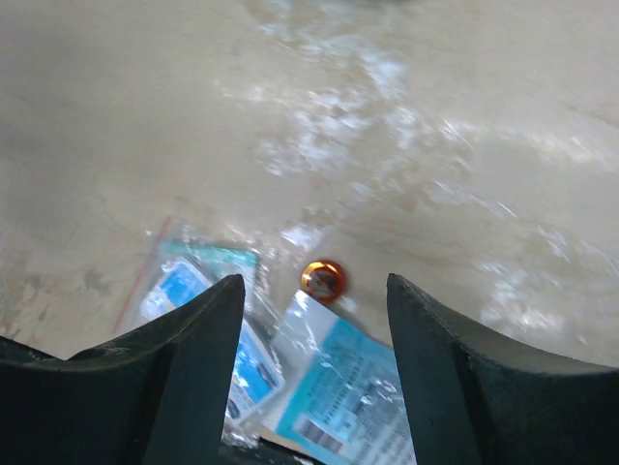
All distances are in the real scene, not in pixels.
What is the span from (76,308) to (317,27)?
0.254 metres

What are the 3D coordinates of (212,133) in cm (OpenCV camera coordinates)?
(-6.4, -6.4, 23.3)

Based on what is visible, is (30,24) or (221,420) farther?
(30,24)

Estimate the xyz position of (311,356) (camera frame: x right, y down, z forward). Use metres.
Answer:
(-0.003, 0.072, 0.231)

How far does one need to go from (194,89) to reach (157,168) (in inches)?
2.19

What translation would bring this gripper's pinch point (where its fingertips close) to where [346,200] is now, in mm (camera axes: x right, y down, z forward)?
(18, -40, 68)

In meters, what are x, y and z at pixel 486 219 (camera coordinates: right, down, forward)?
(0.089, -0.010, 0.199)

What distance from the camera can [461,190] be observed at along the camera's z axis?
0.658 ft

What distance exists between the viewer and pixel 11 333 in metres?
0.298

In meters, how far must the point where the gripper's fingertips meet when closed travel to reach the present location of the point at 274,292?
0.091

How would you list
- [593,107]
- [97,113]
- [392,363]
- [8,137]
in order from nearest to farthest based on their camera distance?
1. [593,107]
2. [392,363]
3. [97,113]
4. [8,137]

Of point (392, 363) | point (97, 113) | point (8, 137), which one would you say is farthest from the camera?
point (8, 137)

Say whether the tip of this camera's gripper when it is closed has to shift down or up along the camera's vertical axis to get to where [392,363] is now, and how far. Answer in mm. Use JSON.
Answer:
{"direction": "down", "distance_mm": 54}

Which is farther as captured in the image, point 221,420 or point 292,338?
point 292,338

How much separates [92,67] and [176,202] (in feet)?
0.350

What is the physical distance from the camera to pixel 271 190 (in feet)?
0.748

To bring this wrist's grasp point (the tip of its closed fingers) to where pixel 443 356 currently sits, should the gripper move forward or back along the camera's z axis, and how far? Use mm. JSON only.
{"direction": "back", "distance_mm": 64}

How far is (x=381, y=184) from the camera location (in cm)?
21.1

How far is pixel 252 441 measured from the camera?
0.251m

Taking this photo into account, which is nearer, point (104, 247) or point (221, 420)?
point (221, 420)

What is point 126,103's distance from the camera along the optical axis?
0.245 metres

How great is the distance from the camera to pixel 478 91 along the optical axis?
0.192 meters

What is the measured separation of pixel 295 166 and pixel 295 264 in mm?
59

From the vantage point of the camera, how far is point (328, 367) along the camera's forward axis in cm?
22.4

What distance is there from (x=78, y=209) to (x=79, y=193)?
12 millimetres

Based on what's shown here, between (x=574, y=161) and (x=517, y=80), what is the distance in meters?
0.049

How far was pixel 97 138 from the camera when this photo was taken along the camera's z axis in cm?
25.4
